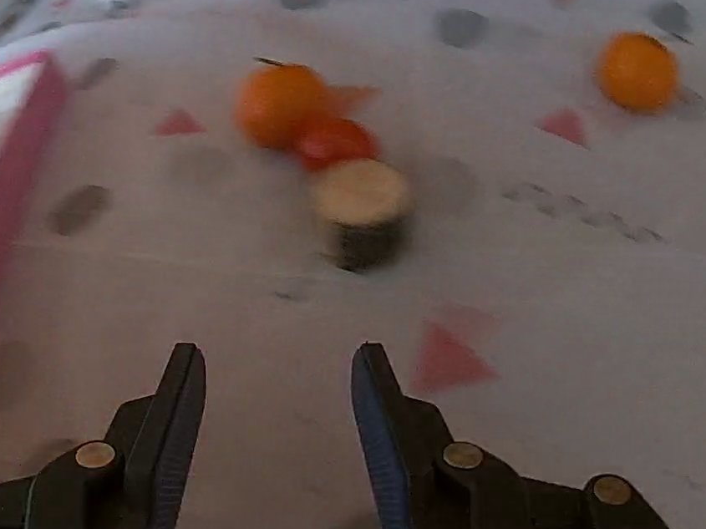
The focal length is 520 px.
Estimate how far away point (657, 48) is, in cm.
17.7
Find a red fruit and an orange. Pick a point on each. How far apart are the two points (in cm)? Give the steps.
Red fruit: pixel (332, 139), depth ≈ 18.8 cm
Orange: pixel (638, 72), depth ≈ 18.2 cm
Gap across the image ≈ 14.7 cm
Depth gap = 18.8 − 18.2 = 0.6 cm
Straight-line distance = √(gap across the image² + depth gap²) = √(14.7² + 0.6²) = 14.7 cm
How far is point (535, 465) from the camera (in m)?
0.12
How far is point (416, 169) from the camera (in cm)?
20.1
